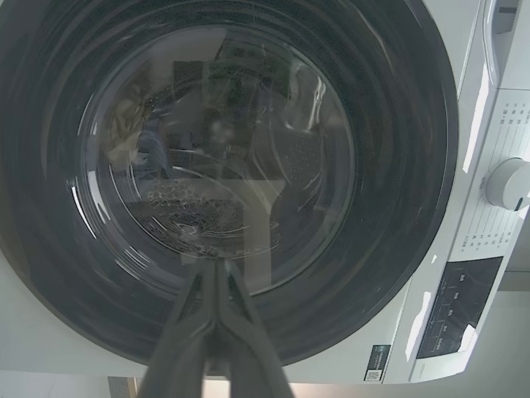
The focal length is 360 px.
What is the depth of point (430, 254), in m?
0.445
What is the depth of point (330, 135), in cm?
39.0
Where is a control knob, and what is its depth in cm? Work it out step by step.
Location: (513, 184)
Opposite edges: (503, 208), (516, 157)
Apparent size = sqrt((516 - 503)^2 + (208 - 157)^2) = 53 px
True size: about 6.1 cm
Distance = focal length * true size / apparent size = 360 * 6.1 / 53 = 41.4 cm
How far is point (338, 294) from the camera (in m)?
0.421
